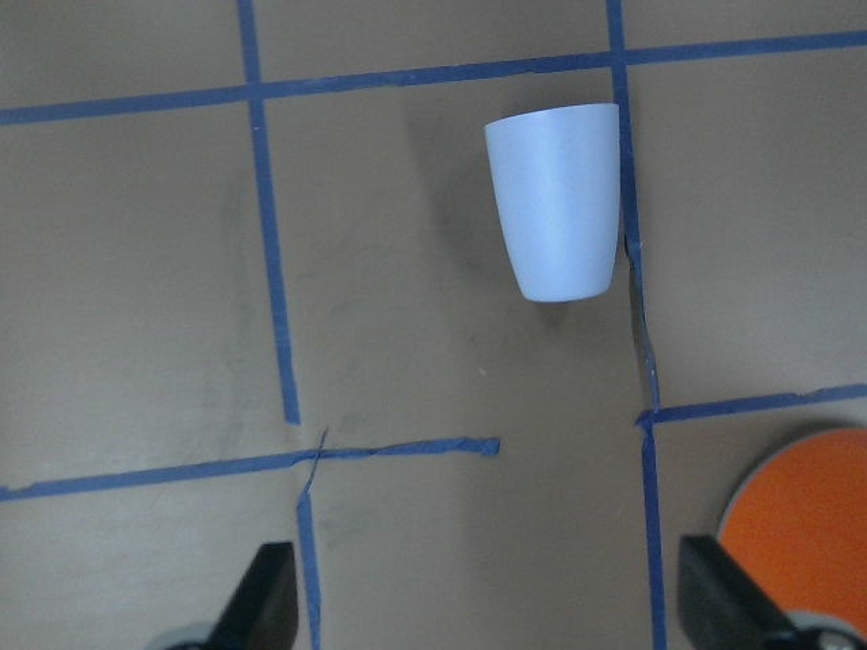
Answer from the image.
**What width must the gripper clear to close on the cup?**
2.7 in

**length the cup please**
4.1 in

